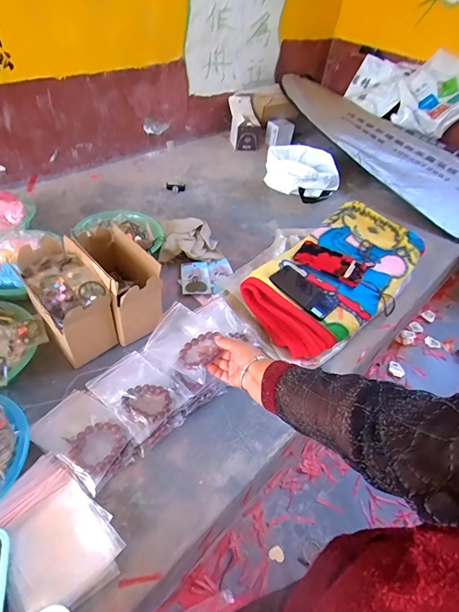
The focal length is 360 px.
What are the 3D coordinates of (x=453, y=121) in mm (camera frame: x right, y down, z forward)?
(1055, -870, 1704)

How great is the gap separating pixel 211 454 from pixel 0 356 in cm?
43.5

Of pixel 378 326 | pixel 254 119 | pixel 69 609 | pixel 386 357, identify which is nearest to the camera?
pixel 69 609

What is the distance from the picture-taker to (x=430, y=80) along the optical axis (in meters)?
1.744

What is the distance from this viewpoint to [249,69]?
1726 millimetres

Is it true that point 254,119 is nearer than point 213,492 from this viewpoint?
No

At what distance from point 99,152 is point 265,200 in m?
0.667

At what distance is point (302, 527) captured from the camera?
780mm

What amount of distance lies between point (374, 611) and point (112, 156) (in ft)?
5.058

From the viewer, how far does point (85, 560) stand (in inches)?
20.97

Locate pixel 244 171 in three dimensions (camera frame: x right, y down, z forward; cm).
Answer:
(6.1, -56.7, 152.1)

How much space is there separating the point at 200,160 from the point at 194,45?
437 mm

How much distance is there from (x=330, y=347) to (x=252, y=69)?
1600mm

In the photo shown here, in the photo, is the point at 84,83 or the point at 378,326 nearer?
the point at 378,326

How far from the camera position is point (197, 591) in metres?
0.676

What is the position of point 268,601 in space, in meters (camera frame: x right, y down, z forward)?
(0.043, 0.323, 0.395)

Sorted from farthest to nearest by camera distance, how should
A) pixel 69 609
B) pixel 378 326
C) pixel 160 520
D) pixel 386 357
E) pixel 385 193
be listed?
pixel 385 193, pixel 386 357, pixel 378 326, pixel 160 520, pixel 69 609

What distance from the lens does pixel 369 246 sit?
1026mm

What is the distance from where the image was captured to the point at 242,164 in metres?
1.567

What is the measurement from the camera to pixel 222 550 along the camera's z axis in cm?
73.0

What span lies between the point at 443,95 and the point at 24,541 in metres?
2.282

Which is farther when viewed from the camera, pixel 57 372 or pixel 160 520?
pixel 57 372

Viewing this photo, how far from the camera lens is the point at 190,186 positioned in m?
1.378
